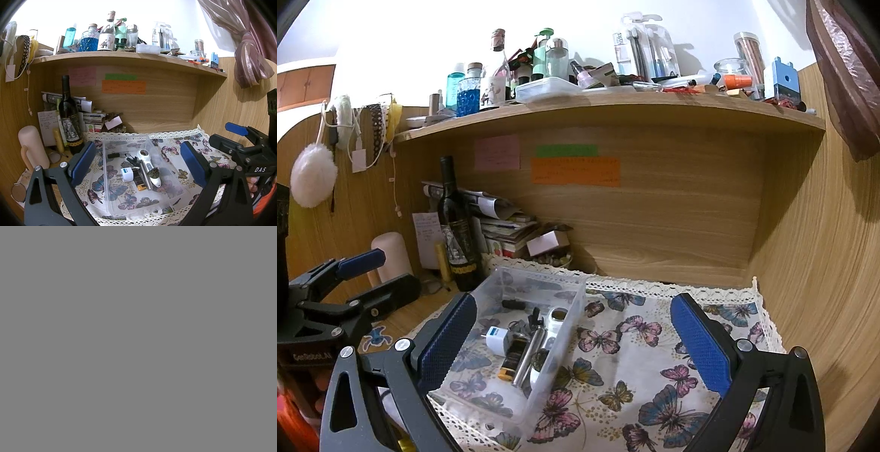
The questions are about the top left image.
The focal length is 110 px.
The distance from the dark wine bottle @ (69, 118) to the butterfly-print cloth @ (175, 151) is 42.5 cm.
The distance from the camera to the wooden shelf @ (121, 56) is 25.2 cm.
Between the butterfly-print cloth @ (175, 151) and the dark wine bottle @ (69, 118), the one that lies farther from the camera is the butterfly-print cloth.
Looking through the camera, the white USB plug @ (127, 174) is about 24.8 cm away.
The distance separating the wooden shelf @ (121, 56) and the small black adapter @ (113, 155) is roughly 31.9 cm.
